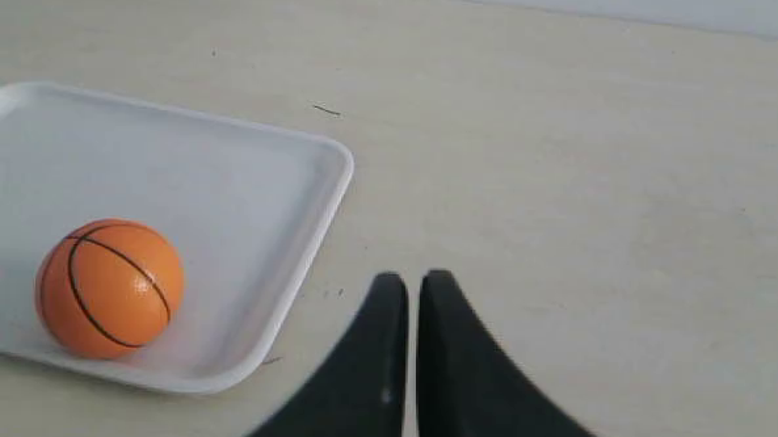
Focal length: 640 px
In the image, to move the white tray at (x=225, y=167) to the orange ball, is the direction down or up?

down

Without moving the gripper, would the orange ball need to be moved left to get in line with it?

no

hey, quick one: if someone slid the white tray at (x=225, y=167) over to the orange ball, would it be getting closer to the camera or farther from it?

closer

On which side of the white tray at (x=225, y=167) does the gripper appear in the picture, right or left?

right

